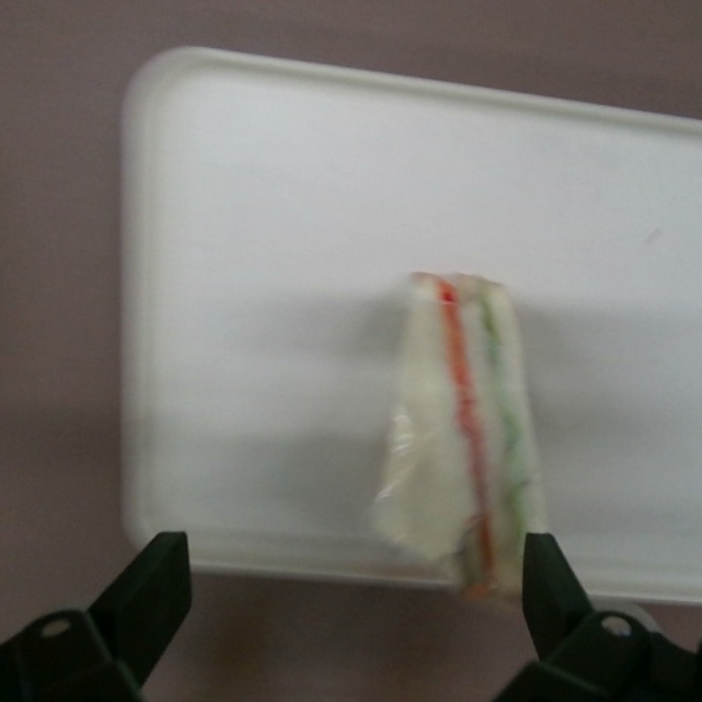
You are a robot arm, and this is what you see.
Query: from the fingertips, is the sandwich located at (465, 439) under 5 cm away
Reply YES or NO.
Result: NO
